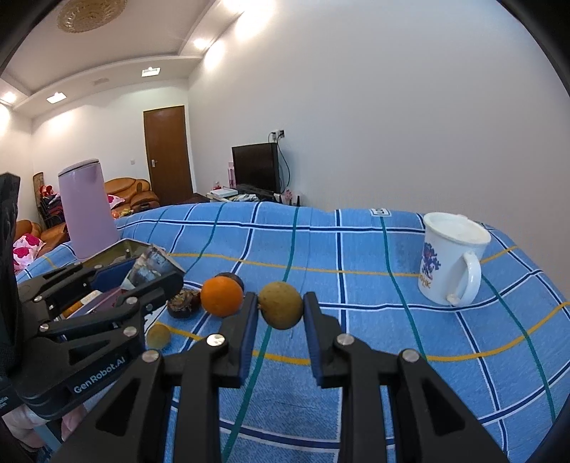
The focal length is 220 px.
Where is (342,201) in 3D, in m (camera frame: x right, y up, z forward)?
(0.451, 0.300, 1.476)

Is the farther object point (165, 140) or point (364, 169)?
point (165, 140)

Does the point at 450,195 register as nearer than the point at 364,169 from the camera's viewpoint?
Yes

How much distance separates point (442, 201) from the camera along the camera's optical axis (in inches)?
35.18

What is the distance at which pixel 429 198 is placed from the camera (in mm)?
956

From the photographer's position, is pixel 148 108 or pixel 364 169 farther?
pixel 148 108

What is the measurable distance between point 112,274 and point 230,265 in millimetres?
203

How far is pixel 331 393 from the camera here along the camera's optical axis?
13.9 cm

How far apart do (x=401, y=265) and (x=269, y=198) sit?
1618mm

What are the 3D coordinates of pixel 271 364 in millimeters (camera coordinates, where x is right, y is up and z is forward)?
(-6, -108, 174)

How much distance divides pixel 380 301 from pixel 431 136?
1.089 m

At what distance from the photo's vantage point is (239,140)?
7.711 feet

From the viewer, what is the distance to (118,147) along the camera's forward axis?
308.4 centimetres

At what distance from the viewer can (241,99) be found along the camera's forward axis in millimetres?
2074

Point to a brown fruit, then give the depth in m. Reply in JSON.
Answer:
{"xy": [280, 304], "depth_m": 0.110}

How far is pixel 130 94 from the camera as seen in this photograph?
110.09 inches

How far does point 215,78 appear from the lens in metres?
2.411

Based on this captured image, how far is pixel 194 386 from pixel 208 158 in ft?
12.234
